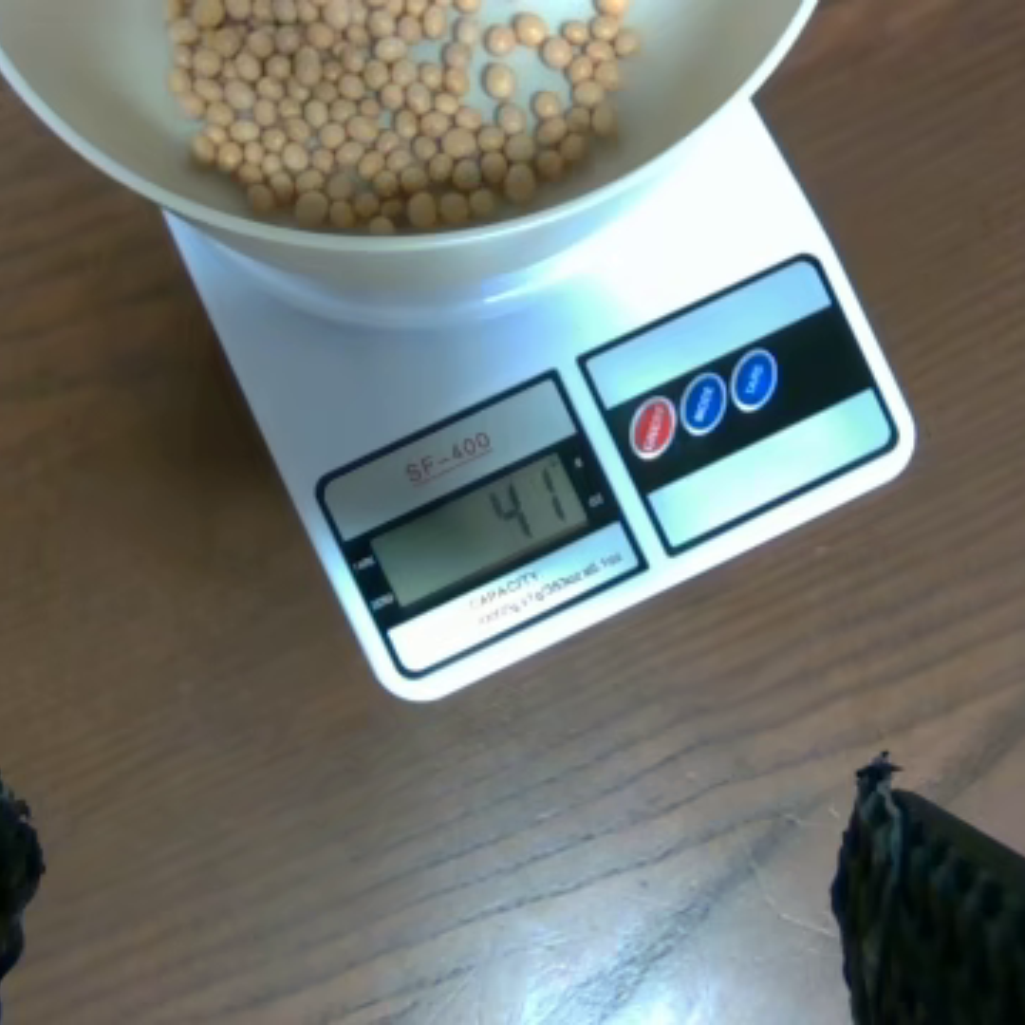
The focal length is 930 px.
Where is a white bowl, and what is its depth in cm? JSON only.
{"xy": [78, 52], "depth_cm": 19.5}
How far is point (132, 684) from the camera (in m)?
0.25
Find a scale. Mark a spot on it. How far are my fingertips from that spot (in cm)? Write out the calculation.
Where the fingertips would meet: pixel (432, 841), depth ≈ 9.5 cm
Scale: pixel (559, 431), depth ≈ 23.3 cm
Ahead = object depth − fingertip depth = 23.3 − 9.5 = 13.8 cm
Right of the fingertips ≈ 3.0 cm
Down from the fingertips ≈ -5.5 cm
Distance = √(ahead² + right² + down²) = √(13.8² + 3.0² + (-5.5)²) = 15.2 cm
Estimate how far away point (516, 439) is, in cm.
23.2
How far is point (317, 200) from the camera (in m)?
0.21
